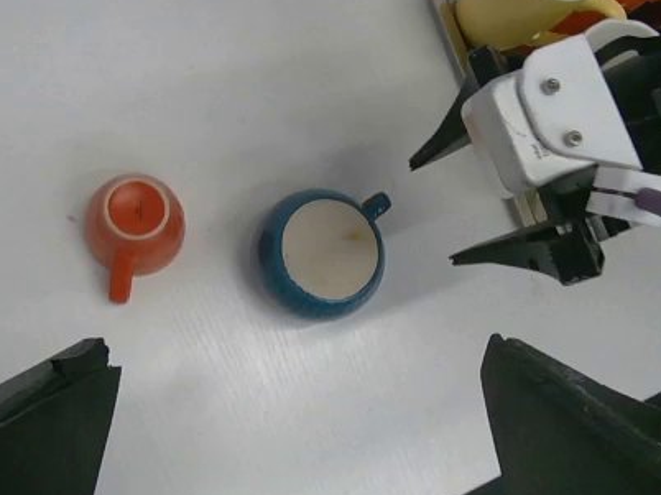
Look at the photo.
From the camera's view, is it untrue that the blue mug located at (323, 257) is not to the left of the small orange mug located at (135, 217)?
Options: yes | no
no
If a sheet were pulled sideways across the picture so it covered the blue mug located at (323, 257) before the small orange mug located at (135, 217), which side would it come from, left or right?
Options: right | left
right
